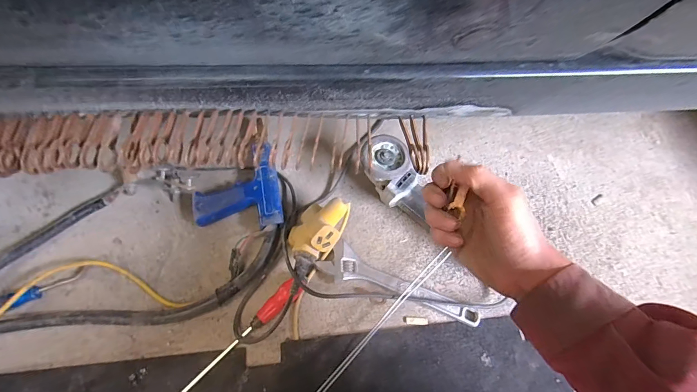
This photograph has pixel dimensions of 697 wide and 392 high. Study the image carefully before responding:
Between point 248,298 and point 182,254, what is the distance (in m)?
0.15

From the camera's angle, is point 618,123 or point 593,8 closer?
point 593,8

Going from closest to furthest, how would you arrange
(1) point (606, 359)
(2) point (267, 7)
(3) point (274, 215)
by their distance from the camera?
(2) point (267, 7), (1) point (606, 359), (3) point (274, 215)

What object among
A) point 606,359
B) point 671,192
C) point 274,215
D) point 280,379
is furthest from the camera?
point 671,192

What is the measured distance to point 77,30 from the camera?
175 millimetres

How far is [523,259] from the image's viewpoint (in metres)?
0.25

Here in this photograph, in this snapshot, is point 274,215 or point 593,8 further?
point 274,215

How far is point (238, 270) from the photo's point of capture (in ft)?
1.80

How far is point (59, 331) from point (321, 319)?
0.41 m

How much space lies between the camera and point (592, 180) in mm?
674

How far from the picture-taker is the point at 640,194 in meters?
0.67

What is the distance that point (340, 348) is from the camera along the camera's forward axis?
507 millimetres

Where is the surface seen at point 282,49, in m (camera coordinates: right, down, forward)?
(-0.041, -0.092, 0.203)

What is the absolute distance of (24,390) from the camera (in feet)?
1.55

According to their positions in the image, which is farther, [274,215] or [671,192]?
[671,192]

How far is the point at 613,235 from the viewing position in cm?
62.1

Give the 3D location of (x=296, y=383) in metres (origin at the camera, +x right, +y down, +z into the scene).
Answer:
(-0.077, 0.280, 0.485)

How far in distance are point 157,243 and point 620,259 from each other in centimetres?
85.2

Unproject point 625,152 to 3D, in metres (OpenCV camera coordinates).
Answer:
(0.603, -0.095, 0.707)

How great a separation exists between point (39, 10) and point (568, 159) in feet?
2.67

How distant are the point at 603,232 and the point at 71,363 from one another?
93.5 cm

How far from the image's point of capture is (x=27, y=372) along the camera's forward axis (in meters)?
0.49

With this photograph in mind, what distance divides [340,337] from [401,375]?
0.352 ft
